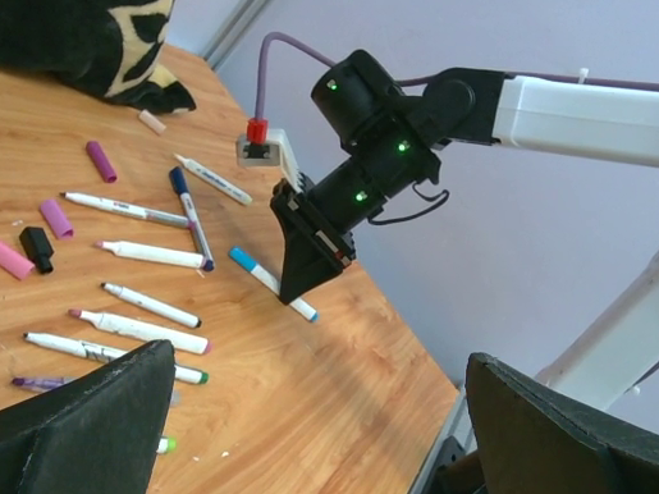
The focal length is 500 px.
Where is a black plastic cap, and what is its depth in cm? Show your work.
Position in the image: (35, 241)
Opposite edges: (27, 227), (49, 271)
Size in the image = √((49 - 27)² + (271 - 227)²) = 49 px
True size ≈ 3.4 cm
Depth = focal length · true size / size in the image = 500 · 3.4 / 49 = 34.7 cm
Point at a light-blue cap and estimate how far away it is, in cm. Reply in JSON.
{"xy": [245, 260], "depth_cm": 52.6}
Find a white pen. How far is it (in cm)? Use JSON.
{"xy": [191, 164], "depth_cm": 57.3}
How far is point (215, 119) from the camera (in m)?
0.734
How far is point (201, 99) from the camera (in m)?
0.741
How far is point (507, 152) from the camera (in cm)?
74.9
